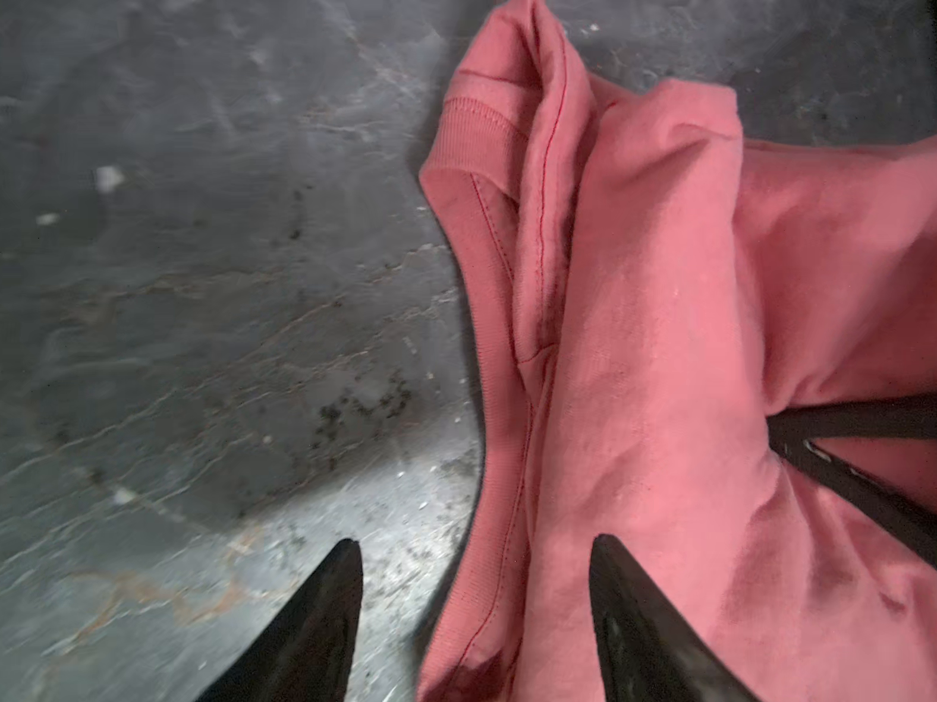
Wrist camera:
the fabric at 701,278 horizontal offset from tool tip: right by 68 mm
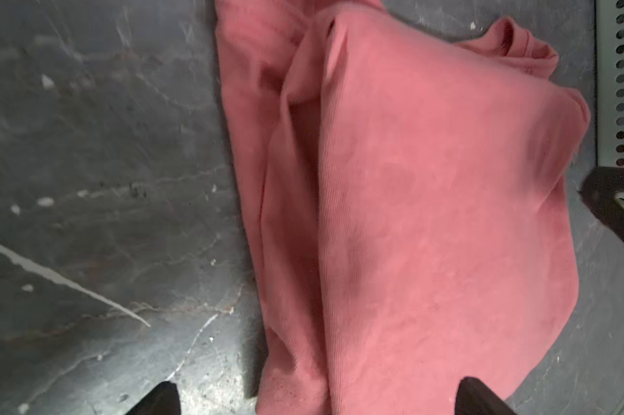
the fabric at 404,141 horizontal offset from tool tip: right by 35 mm
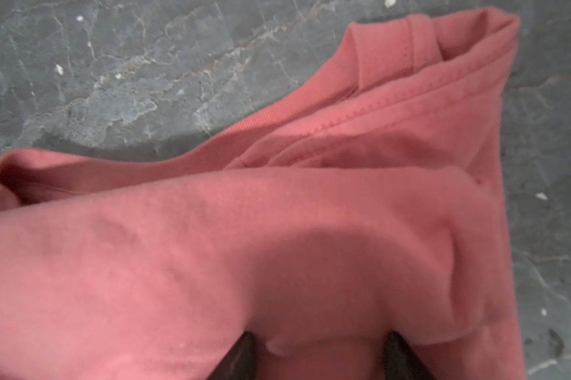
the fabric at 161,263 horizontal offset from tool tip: left by 60 mm
